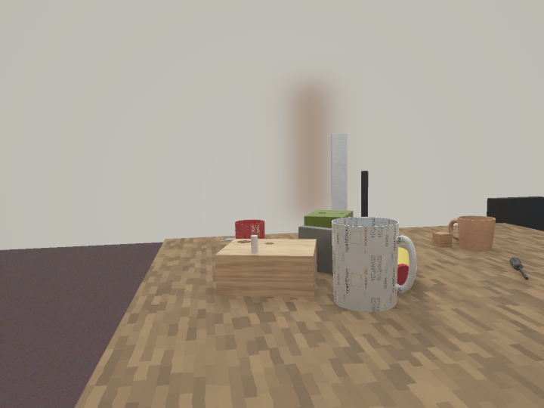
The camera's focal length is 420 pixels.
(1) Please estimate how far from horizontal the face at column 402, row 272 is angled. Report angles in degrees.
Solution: 90
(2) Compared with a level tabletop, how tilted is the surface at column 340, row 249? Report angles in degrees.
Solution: 89
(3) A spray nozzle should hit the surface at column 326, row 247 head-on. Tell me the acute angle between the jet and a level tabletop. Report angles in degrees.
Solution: 0
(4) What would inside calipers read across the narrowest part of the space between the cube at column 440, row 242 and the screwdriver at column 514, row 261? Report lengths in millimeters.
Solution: 172
